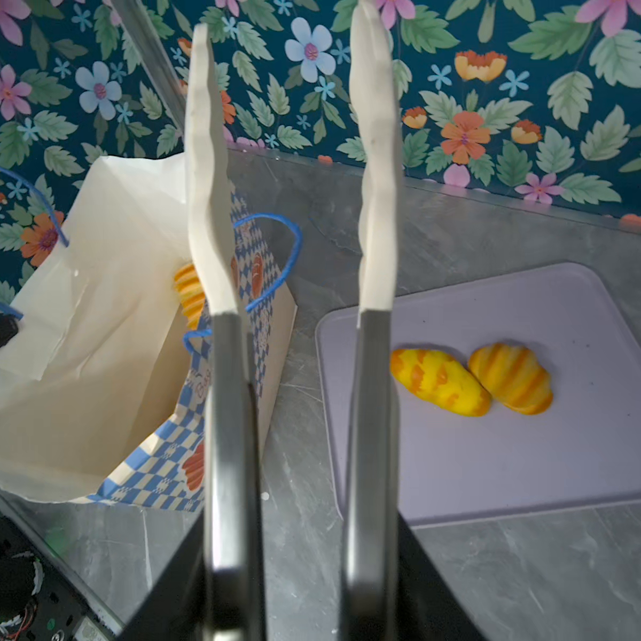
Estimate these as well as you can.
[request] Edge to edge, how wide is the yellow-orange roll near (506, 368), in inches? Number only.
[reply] 2.4
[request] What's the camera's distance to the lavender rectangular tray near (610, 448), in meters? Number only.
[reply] 0.392
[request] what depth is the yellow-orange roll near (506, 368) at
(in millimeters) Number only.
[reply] 410
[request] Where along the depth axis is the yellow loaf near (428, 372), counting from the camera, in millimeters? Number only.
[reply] 434
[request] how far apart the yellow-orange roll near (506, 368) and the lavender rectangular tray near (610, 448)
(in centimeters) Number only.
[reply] 13.2
